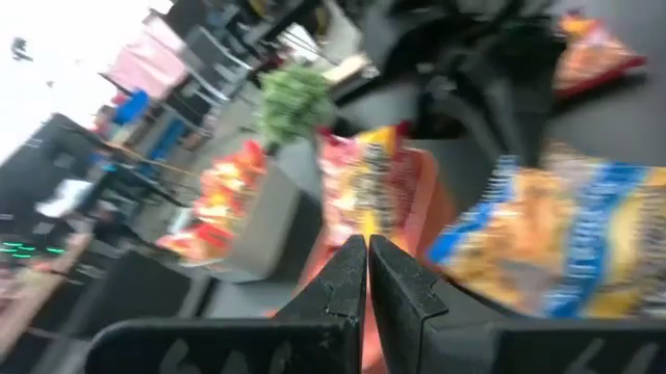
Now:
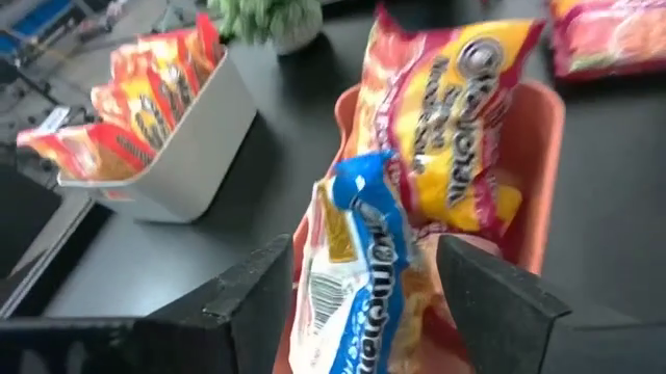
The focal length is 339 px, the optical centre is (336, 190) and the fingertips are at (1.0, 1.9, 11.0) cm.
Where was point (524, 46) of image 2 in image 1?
[396, 139]
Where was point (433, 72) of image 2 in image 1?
[354, 165]
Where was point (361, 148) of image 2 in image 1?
[332, 223]
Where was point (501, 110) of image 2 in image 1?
[401, 176]
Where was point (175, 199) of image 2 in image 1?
[252, 265]
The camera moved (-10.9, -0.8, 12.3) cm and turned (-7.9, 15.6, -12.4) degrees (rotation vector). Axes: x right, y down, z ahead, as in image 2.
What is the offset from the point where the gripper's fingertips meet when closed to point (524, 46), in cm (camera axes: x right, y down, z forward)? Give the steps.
In image 1: (396, 139)
Lens distortion: small
Corrected for the turn = (396, 139) rotated by (7.9, -15.6, 12.4) degrees = (319, 96)
Disparity in x = 319 - 524 = -205 px
Pixels from centre = 319 - 336 = -17 px
Depth = (focal length · move right - pixels from centre · move ahead) / disparity = (339 · (-10.9) - (-17) · 12.3) / (-205) = (-3695.1 - (-209.1)) / (-205) = -3486 / (-205) = 17.0 cm
Right of the camera ≈ 9.6 cm
Down from the camera ≈ -7.3 cm
Offset = (right, down, depth) - fingertips = (9.6, -7.3, 17.0) - (1.0, 1.9, 11.0) = (8.6, -9.2, 6.0) cm
Between the fingers? no
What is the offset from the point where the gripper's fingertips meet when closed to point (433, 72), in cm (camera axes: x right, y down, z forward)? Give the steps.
In image 1: (354, 165)
Lens distortion: small
Corrected for the turn = (354, 165) rotated by (7.9, -15.6, 12.4) degrees = (271, 111)
Disparity in x = 271 - 433 = -162 px
Pixels from centre = 271 - 336 = -65 px
Depth = (focal length · move right - pixels from centre · move ahead) / disparity = (339 · (-10.9) - (-65) · 12.3) / (-162) = (-3695.1 - (-799.5)) / (-162) = -2895.6 / (-162) = 17.9 cm
Right of the camera = (x - centre x) · depth / focal length = (433 - 336) · 17.9 / 339 = 5.1 cm
Down from the camera = (y - centre y) · depth / focal length = (72 - 190) · 17.9 / 339 = -6.2 cm
Offset = (right, down, depth) - fingertips = (5.1, -6.2, 17.9) - (1.0, 1.9, 11.0) = (4.1, -8.1, 6.9) cm
Between the fingers? no
